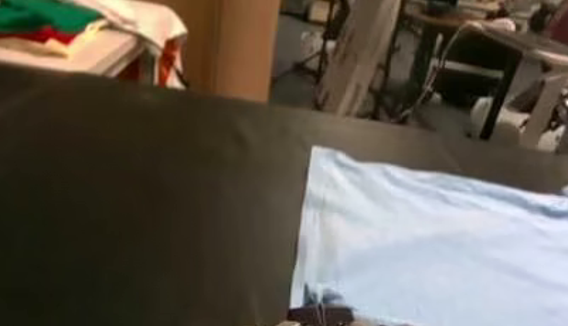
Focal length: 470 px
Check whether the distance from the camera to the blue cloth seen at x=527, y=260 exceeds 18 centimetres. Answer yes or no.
yes
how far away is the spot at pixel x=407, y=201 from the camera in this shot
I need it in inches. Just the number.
18.0
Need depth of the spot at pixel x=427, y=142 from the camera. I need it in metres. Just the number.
0.616
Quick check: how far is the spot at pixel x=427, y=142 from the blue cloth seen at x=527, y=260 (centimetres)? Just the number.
24.6
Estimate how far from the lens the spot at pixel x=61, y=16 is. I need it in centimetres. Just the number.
76.1
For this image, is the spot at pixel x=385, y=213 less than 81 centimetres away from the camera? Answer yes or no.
yes
